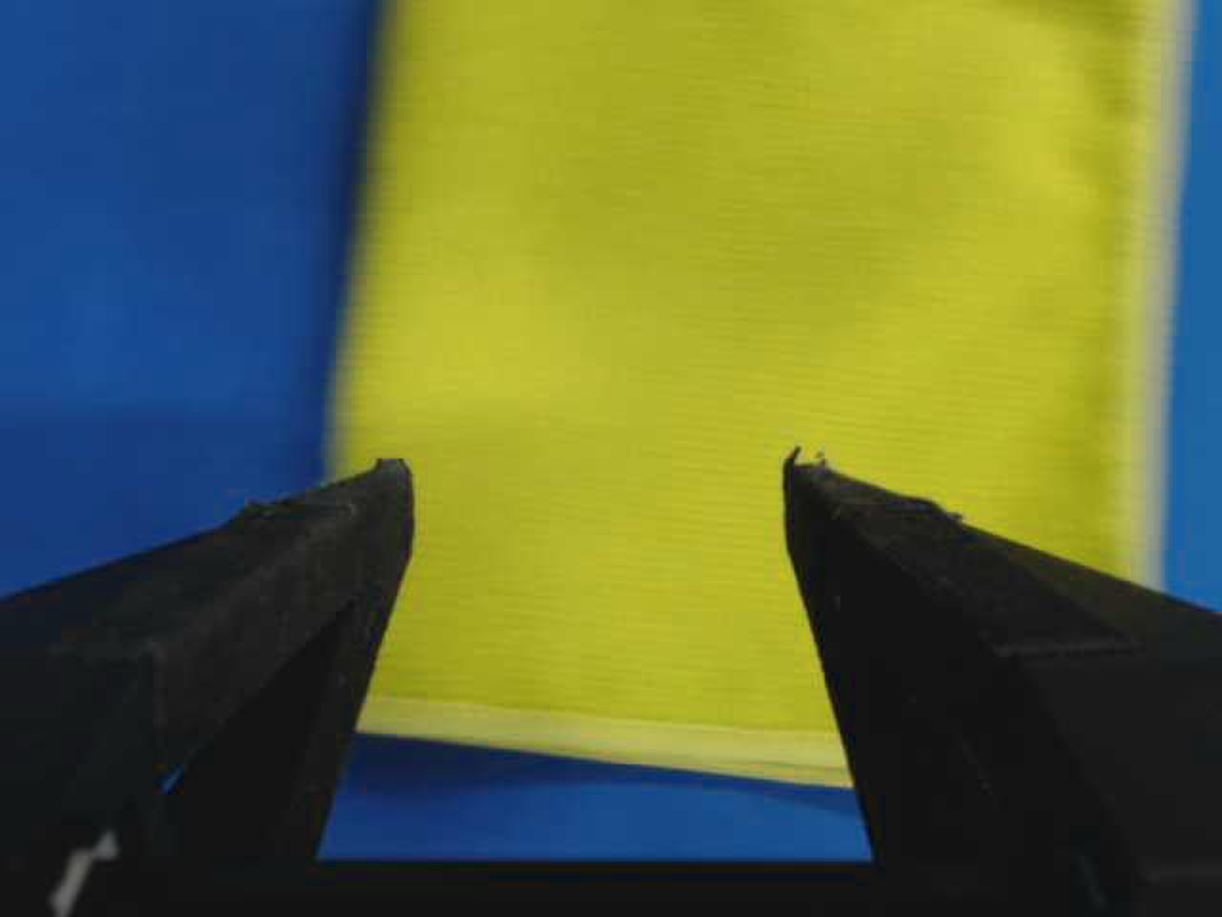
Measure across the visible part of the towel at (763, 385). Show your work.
Actual size ~ 15.5 cm
Opposite edges: (337, 373), (1160, 398)
Size in pixels = sqrt((1160 - 337)**2 + (398 - 373)**2) = 823 px
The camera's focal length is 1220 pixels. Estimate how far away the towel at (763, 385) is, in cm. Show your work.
Distance = focal length * actual size / size in pixels = 1220 * 15.5 / 823 = 23.0 cm
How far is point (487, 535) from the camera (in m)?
0.227
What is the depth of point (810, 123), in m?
0.236
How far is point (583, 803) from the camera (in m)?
0.228
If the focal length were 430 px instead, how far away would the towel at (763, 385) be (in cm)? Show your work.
Distance = focal length * actual size / size in pixels = 430 * 15.5 / 823 = 8.1 cm
